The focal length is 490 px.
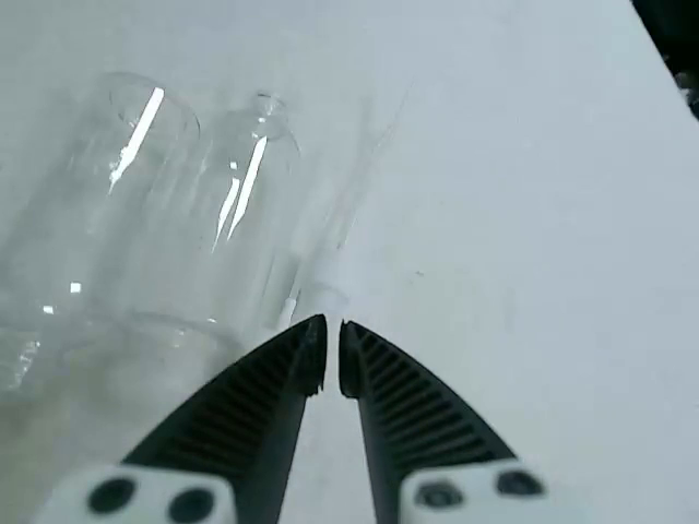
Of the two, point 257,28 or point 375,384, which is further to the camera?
point 257,28

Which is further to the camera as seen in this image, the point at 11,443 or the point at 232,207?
the point at 232,207

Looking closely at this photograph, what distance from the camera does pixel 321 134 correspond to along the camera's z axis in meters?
0.255

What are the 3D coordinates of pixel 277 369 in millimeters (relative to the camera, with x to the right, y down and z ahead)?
(-19, 25, 113)

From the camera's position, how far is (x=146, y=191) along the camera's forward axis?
208mm

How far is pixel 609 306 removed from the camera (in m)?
0.285

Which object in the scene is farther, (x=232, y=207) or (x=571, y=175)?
(x=571, y=175)

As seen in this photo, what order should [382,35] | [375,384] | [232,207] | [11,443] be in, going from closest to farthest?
[375,384], [11,443], [232,207], [382,35]

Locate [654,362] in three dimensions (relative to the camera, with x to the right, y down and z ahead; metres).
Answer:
(0.168, 0.057, 0.282)

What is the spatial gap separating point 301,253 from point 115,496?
0.516ft

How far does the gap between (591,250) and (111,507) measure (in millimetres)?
291

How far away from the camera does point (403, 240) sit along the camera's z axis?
0.814 ft

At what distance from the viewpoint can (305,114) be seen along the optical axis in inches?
10.08

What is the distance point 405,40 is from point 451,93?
1.73 inches

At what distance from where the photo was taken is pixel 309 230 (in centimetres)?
23.0

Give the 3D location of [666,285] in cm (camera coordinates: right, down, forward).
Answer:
(19.4, 1.5, 31.2)

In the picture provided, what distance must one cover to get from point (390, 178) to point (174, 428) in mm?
193

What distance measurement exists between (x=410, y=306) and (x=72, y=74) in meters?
0.183

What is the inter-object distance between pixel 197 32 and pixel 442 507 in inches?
10.03

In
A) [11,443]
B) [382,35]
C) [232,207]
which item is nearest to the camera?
[11,443]

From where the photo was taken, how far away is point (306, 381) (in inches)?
4.83

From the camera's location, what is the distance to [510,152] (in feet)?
1.006

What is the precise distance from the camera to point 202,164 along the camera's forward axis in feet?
0.729
